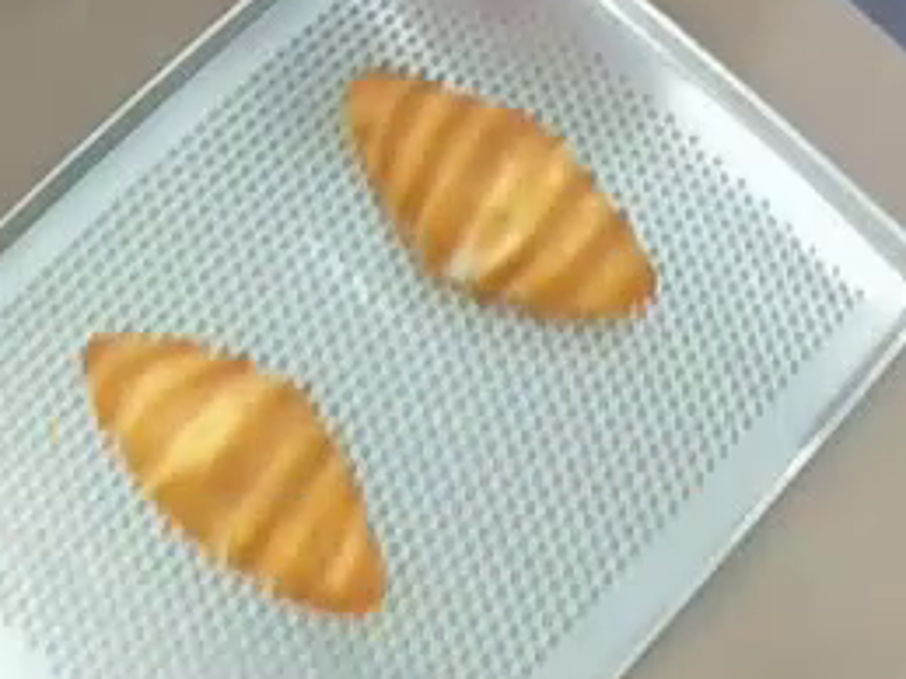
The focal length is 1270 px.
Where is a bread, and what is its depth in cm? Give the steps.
Pixel: (225, 439)
Edge pixels: (117, 336), (379, 598)
Apparent span = √((379 - 117)² + (598 - 336)²) = 371 px
Physical span ≈ 13.9 cm
Depth = focal length × physical span / apparent span = 1270 × 13.9 / 371 = 47.6 cm
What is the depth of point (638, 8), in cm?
54.1
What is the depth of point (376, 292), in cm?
51.5
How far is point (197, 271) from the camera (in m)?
0.512
